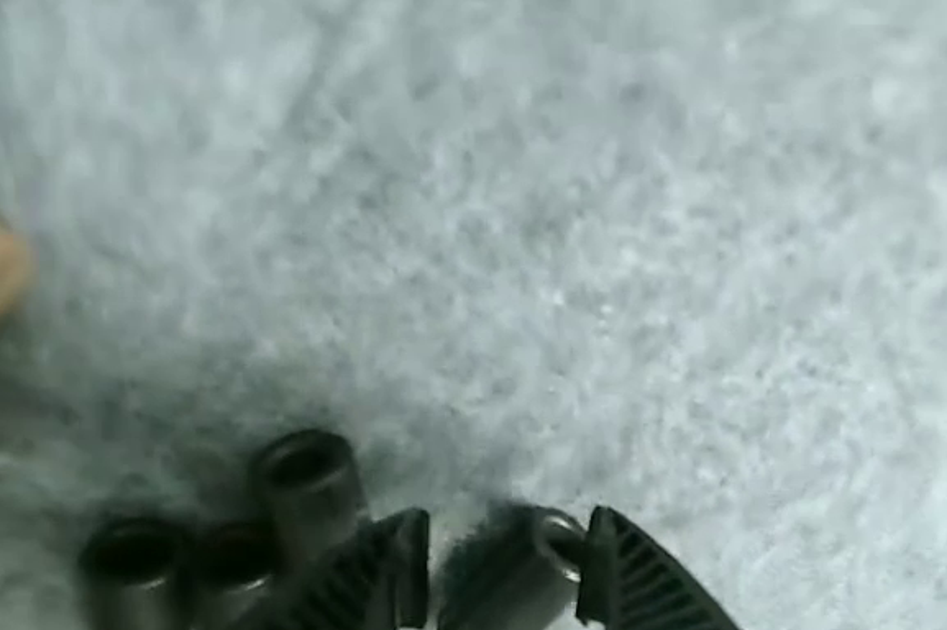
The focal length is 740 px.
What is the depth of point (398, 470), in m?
0.14
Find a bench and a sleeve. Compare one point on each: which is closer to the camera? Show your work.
Bench: pixel (672, 245), depth: about 11.7 cm
Sleeve: pixel (501, 602), depth: about 15.0 cm
Compare the depths: 11.7 < 15.0
Closer to the camera: bench
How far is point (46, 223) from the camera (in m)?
0.11
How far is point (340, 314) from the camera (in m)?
0.12
